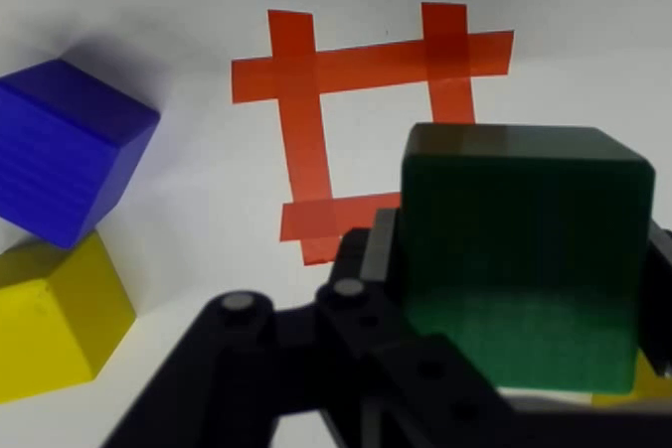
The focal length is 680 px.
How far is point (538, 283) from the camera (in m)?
0.144
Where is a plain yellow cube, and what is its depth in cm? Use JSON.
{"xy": [31, 326], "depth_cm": 27.1}
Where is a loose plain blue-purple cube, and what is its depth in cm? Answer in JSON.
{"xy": [31, 160], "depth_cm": 25.0}
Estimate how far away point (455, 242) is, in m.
0.144
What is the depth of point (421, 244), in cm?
14.5
